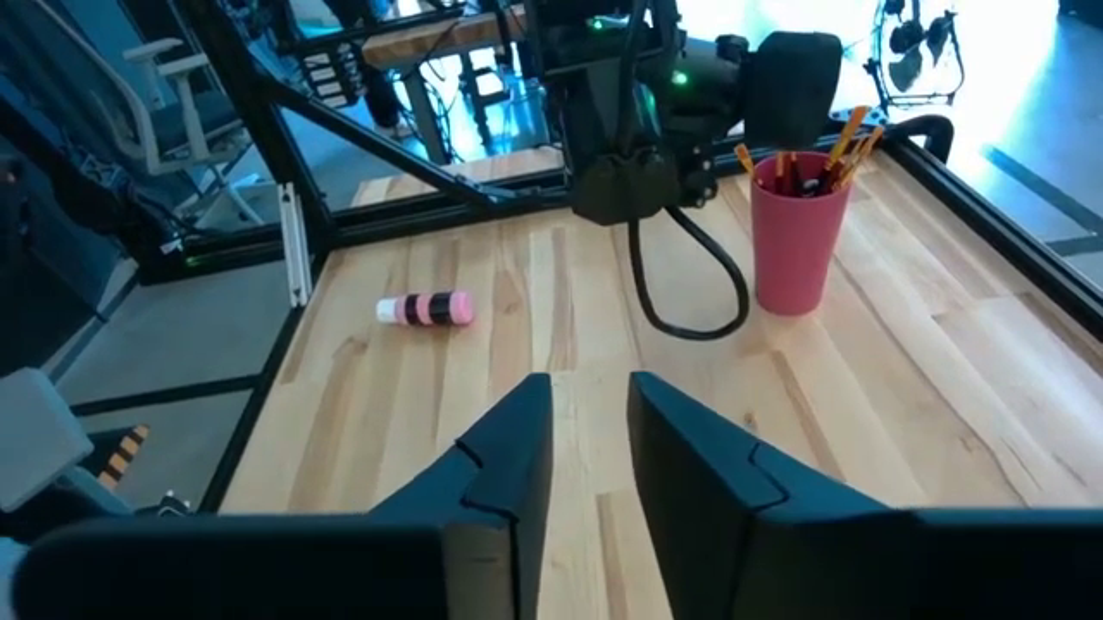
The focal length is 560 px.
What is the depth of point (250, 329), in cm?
210.4
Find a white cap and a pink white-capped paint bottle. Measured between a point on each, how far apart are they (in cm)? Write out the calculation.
White cap: at (388, 303), depth ≈ 59.6 cm
Pink white-capped paint bottle: at (423, 309), depth ≈ 57.9 cm
Offset across the image ≈ 4.1 cm
Depth offset = 59.6 - 57.9 = 1.7 cm
Straight-line distance = √(offset across the image² + depth offset²) = √(4.1² + 1.7²) = 4.4 cm
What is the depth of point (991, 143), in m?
2.16
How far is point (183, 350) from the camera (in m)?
2.10
